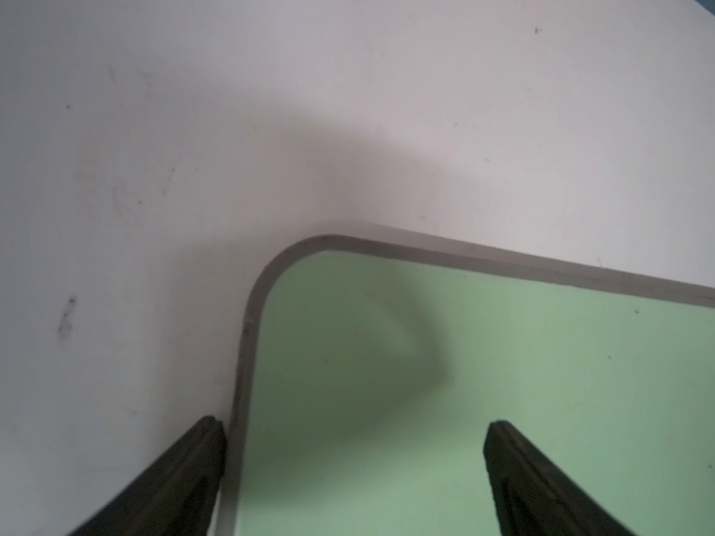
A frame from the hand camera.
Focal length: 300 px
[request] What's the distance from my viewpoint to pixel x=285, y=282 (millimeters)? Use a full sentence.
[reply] Relative to the camera, pixel x=285, y=282 sits at a depth of 103 mm.
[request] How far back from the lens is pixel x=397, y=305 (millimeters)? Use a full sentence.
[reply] The range from the camera to pixel x=397, y=305 is 114 mm.
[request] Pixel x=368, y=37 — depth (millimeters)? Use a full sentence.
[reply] In camera coordinates, pixel x=368, y=37 has a depth of 119 mm.
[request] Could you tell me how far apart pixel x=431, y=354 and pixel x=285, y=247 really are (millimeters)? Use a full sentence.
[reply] The 3D distance between pixel x=431, y=354 and pixel x=285, y=247 comes to 67 mm.
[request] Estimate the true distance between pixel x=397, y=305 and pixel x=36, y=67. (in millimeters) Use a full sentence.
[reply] Taking depth into account, pixel x=397, y=305 and pixel x=36, y=67 are 131 mm apart.
